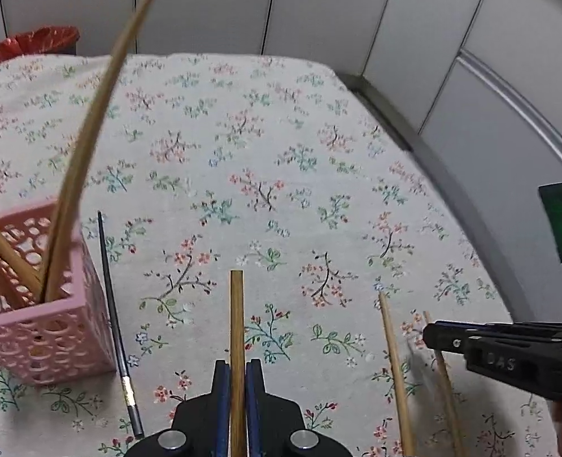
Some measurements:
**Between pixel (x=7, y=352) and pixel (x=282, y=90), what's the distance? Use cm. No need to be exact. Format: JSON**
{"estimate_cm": 47}

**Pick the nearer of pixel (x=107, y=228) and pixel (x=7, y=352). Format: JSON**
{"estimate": "pixel (x=7, y=352)"}

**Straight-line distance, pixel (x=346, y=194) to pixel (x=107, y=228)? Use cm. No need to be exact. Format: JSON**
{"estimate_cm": 24}

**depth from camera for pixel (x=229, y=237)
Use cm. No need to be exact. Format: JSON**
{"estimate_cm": 30}

